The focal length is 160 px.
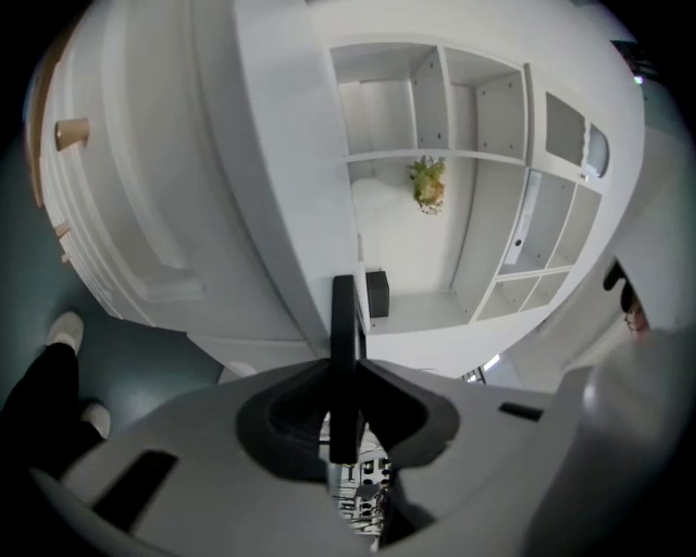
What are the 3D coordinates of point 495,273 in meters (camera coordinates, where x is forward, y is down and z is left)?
(0.486, -0.015, -0.544)

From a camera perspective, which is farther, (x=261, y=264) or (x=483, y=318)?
(x=483, y=318)

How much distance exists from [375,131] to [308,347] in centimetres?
65.1

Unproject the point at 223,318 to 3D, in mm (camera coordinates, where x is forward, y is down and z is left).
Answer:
(91, 27, 81)

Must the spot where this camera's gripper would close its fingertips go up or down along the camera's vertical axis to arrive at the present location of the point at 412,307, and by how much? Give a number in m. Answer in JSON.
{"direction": "down", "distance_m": 0.103}

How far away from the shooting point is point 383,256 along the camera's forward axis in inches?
29.30

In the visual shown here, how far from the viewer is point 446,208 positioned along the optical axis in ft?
1.934

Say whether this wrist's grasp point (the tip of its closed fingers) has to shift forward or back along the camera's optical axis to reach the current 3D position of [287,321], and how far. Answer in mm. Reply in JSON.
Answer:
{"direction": "back", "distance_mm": 25}

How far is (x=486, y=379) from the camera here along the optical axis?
3349 mm

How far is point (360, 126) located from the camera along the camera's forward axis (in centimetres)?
42.7

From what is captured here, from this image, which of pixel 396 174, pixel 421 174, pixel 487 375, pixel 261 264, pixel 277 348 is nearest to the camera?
pixel 261 264

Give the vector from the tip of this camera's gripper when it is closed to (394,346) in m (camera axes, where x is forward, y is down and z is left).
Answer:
(0.719, 0.319, -0.242)

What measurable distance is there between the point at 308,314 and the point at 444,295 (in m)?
0.950

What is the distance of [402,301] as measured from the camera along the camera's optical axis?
860mm

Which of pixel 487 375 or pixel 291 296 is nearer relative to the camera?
pixel 291 296

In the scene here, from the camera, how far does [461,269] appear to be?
0.725 m

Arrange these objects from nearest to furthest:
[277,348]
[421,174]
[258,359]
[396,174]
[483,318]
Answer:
[277,348] < [258,359] < [421,174] < [396,174] < [483,318]

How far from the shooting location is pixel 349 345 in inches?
3.98

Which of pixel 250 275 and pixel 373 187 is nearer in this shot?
pixel 250 275

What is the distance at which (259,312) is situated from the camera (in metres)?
0.082

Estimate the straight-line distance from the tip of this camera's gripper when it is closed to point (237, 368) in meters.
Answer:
0.159

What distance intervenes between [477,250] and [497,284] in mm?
444

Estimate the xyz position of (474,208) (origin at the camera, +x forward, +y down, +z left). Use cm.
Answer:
(55.3, -28.9, -52.7)

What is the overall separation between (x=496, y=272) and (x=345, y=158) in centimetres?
62.6

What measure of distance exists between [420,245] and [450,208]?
0.207 meters

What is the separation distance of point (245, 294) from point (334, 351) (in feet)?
0.209

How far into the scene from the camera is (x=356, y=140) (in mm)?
457
